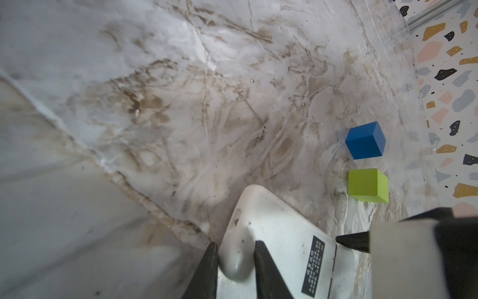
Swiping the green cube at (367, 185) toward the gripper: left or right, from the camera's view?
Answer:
left
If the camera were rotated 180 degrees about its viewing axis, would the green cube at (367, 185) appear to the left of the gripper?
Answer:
yes
